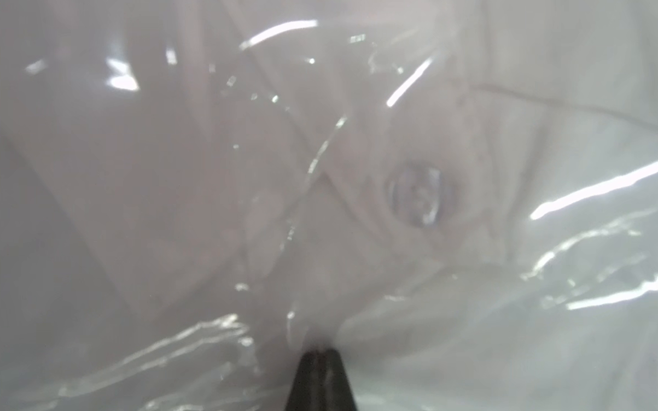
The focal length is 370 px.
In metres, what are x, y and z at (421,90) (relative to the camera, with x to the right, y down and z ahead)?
(0.020, -0.024, 0.078)

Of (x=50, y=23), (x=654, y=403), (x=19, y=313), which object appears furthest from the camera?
(x=654, y=403)

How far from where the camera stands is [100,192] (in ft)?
0.274

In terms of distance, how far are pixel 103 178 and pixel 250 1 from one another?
49 millimetres

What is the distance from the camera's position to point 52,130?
0.258 feet

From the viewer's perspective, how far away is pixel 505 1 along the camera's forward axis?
0.248 ft

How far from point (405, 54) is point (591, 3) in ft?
0.141

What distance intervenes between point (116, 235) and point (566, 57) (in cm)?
10.9

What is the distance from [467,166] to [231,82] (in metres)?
0.055

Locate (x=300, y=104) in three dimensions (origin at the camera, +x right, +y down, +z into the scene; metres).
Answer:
(-0.006, -0.021, 0.077)

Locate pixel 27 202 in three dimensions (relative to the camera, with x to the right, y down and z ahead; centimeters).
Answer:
(-6.9, -0.1, 8.4)

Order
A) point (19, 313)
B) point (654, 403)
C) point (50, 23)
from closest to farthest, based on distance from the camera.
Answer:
1. point (50, 23)
2. point (19, 313)
3. point (654, 403)

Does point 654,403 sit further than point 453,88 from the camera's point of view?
Yes

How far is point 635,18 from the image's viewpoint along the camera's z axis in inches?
3.07

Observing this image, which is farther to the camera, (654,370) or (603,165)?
(654,370)

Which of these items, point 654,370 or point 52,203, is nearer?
point 52,203

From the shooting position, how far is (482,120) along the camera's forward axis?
80mm

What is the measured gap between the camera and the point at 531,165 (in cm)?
8.2

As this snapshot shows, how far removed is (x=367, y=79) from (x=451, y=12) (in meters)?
0.022

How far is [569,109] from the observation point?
8.0cm

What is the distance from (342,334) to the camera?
0.334 ft

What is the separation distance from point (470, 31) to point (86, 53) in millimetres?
82

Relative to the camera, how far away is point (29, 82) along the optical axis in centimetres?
7.5
